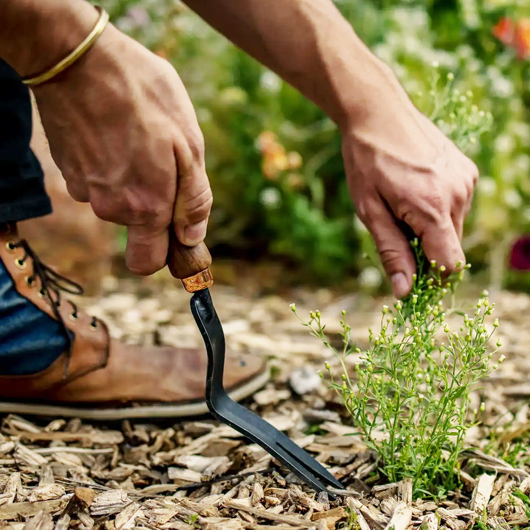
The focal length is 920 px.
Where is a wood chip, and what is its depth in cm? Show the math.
Location: (482, 493)
Edge pixels: (475, 512), (488, 475)
Size in the image = √((488 − 475)² + (512 − 475)²) = 39 px
Actual size ≈ 2.4 cm
Depth = focal length × actual size / size in the image = 920 × 2.4 / 39 = 56.6 cm
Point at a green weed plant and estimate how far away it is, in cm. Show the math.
Location: (416, 379)
Edge pixels: (414, 494), (416, 239)
Size in the image = √((416 − 414)² + (494 − 239)²) = 255 px
Actual size ≈ 15.2 cm
Depth = focal length × actual size / size in the image = 920 × 15.2 / 255 = 54.8 cm
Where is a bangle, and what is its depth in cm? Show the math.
Location: (73, 53)
Edge pixels: (31, 85), (108, 19)
Size in the image = √((108 − 31)² + (85 − 19)²) = 101 px
Actual size ≈ 5.1 cm
Depth = focal length × actual size / size in the image = 920 × 5.1 / 101 = 46.5 cm
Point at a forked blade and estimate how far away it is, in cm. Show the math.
Location: (245, 414)
Edge pixels: (191, 301), (330, 495)
Size in the image = √((330 − 191)² + (495 − 301)²) = 239 px
Actual size ≈ 14.5 cm
Depth = focal length × actual size / size in the image = 920 × 14.5 / 239 = 55.8 cm
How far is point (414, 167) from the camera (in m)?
0.572
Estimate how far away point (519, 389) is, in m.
0.738
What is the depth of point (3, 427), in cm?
63.7
